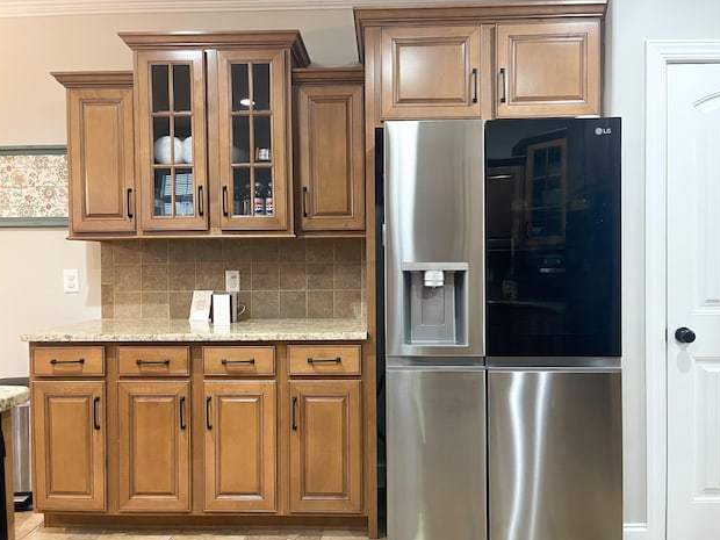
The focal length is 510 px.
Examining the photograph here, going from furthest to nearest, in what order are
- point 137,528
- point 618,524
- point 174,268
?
point 174,268
point 137,528
point 618,524

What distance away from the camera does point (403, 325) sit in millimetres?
2057

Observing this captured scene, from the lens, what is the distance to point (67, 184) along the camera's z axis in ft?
8.96

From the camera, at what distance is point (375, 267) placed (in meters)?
2.30

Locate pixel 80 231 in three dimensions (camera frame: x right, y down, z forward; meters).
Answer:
(-1.44, -0.20, 2.62)

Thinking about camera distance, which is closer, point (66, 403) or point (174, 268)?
point (66, 403)

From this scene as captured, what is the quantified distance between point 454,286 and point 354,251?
94 centimetres

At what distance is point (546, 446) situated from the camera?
6.62 feet

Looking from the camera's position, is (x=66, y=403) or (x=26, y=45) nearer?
(x=66, y=403)

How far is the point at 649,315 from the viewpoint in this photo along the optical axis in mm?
2146

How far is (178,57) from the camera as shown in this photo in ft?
8.14

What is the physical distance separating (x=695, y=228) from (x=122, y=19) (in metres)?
3.17

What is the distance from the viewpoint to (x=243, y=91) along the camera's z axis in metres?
2.50

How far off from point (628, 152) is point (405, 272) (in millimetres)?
1071

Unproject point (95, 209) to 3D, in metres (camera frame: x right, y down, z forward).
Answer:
(-1.36, -0.31, 2.61)

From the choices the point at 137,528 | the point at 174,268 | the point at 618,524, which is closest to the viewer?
the point at 618,524

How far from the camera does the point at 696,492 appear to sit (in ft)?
7.13

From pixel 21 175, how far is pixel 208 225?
4.25 feet

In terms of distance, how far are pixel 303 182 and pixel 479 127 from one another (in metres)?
0.96

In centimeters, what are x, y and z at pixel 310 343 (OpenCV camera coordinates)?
(-23, 33, 232)

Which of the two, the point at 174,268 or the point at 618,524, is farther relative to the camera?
the point at 174,268

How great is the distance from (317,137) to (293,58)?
0.43 meters

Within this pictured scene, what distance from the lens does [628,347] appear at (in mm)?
2151
